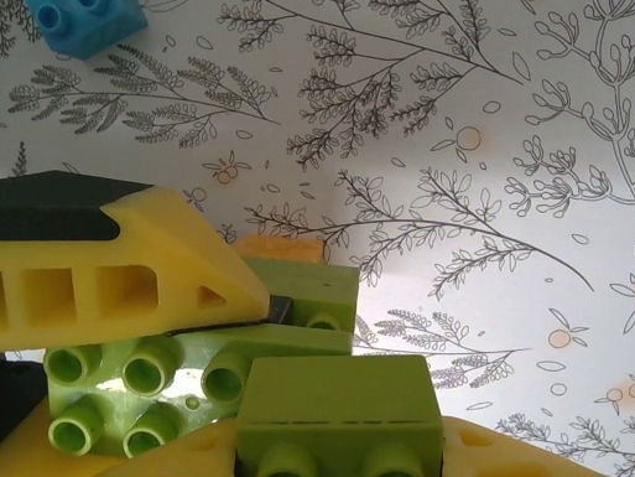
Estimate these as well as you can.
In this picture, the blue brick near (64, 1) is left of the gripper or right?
Left
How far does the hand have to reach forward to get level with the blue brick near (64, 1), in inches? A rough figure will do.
5 inches
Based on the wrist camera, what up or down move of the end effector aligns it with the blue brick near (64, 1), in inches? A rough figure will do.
3 inches up
